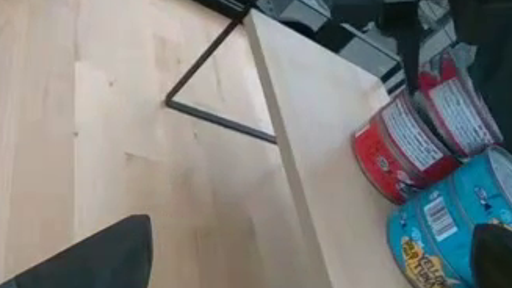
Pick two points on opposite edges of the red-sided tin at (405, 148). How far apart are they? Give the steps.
Physical span ≈ 6.1 cm
Edge pixels: (369, 177), (428, 130)
Apparent span = √((428 − 369)² + (177 − 130)²) = 75 px
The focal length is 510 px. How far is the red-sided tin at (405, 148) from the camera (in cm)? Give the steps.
Depth = focal length × physical span ÷ apparent span = 510 × 6.1 ÷ 75 = 41.5 cm
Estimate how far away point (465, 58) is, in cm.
37.7
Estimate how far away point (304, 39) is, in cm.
50.8
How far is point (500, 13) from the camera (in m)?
0.275
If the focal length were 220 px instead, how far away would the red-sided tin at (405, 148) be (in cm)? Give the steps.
Depth = focal length × physical span ÷ apparent span = 220 × 6.1 ÷ 75 = 17.9 cm
